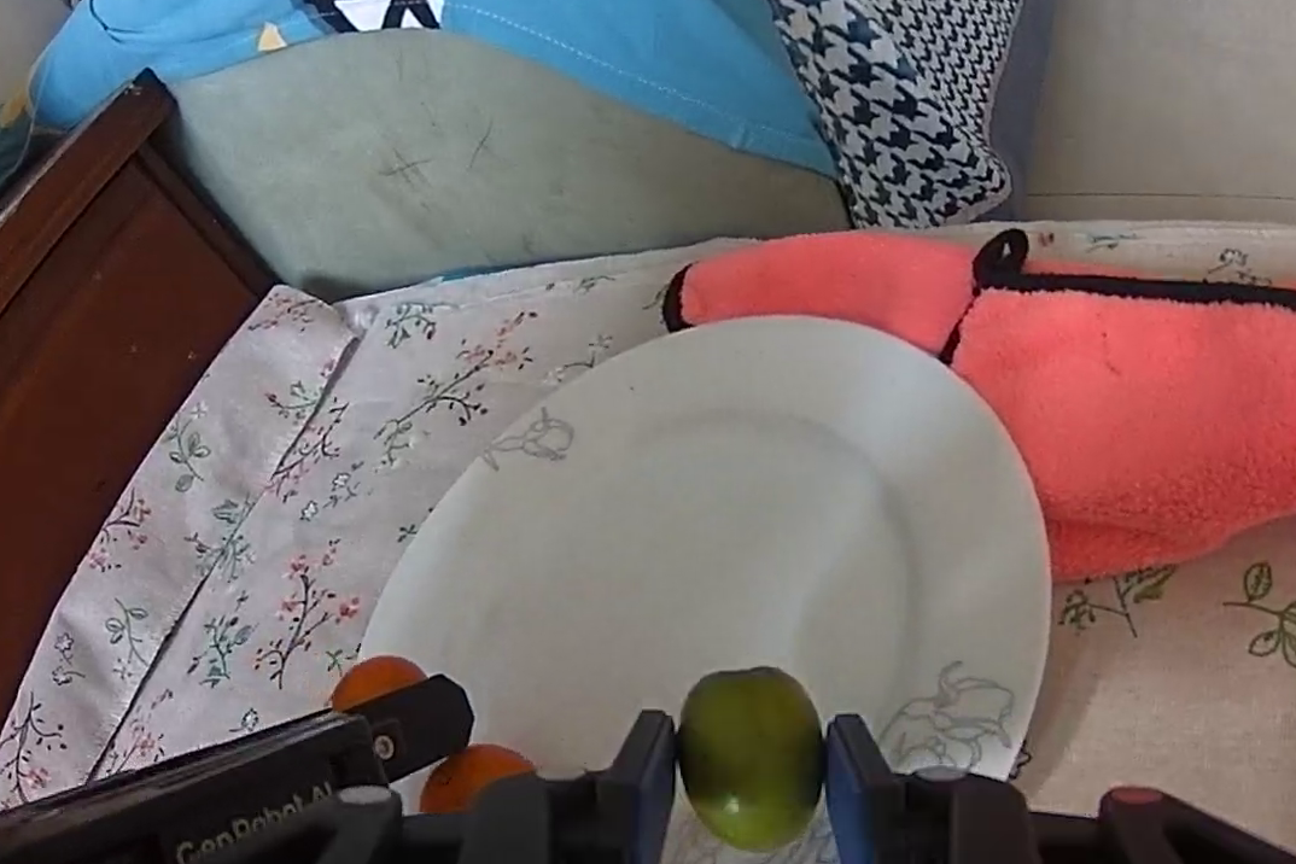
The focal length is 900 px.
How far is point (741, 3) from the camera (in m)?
0.28
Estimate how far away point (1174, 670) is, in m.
0.18
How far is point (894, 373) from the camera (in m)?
0.24
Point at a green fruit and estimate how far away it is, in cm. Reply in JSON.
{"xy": [749, 757], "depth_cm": 13.0}
